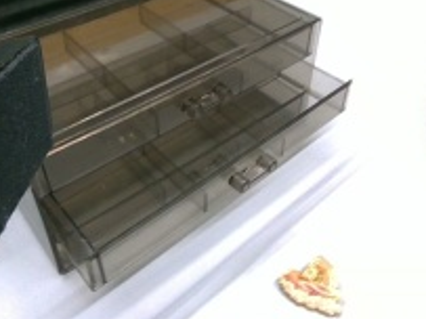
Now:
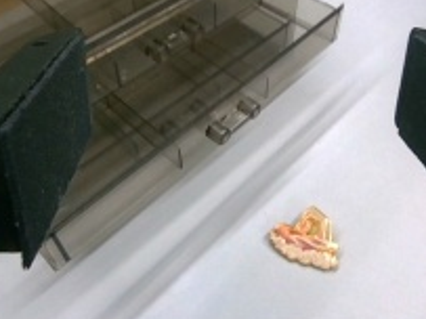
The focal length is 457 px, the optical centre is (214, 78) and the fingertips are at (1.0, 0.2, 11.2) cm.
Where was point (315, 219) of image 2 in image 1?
[321, 267]
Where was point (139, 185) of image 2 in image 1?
[169, 223]
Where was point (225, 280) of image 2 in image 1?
[238, 317]
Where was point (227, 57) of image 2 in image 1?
[249, 119]
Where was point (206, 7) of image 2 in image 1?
[234, 74]
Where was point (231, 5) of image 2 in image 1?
[254, 75]
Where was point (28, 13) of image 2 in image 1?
[80, 70]
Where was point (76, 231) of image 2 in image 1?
[115, 256]
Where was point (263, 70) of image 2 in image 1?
[280, 131]
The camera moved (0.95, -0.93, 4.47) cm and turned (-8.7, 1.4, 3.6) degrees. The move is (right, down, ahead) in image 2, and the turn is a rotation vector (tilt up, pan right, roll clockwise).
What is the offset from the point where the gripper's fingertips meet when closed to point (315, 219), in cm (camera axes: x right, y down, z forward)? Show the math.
In image 1: (321, 267)
Lens distortion: small
With the camera's turn undone = (321, 267) rotated by (8.7, -1.4, -3.6) degrees = (313, 183)
Parallax in y = 183 - 219 = -36 px
Pixels from centre = 183 - 78 = 105 px
Depth = (focal length * move down - pixels from centre * move ahead) / parallax = (457 * (-0.93) - 105 * 4.47) / (-36) = (-425.01 - 469.35) / (-36) = -894.36 / (-36) = 24.8 cm
Right of the camera = (x - centre x) * depth / focal length = (315 - 214) * 24.8 / 457 = 5.5 cm
Down from the camera = (y - centre y) * depth / focal length = (219 - 78) * 24.8 / 457 = 7.7 cm
From the fingertips = (right, down, depth) - fingertips = (5.5, 7.7, 24.8) - (1.0, 0.2, 11.2) = (4.5, 7.5, 13.6) cm
Between the fingers? no
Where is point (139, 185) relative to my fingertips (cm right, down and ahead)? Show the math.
In image 1: (169, 223)
Lens distortion: small
With the camera's turn undone = (169, 223) rotated by (8.7, -1.4, -3.6) degrees = (166, 153)
Parallax in y = 153 - 185 = -32 px
Pixels from centre = 153 - 78 = 75 px
Depth = (focal length * move down - pixels from centre * move ahead) / parallax = (457 * (-0.93) - 75 * 4.47) / (-32) = (-425.01 - 335.25) / (-32) = -760.26 / (-32) = 23.8 cm
Right of the camera = (x - centre x) * depth / focal length = (139 - 214) * 23.8 / 457 = -3.9 cm
Down from the camera = (y - centre y) * depth / focal length = (185 - 78) * 23.8 / 457 = 5.6 cm
From the fingertips = (right, down, depth) - fingertips = (-3.9, 5.6, 23.8) - (1.0, 0.2, 11.2) = (-4.9, 5.4, 12.6) cm
Between the fingers? no
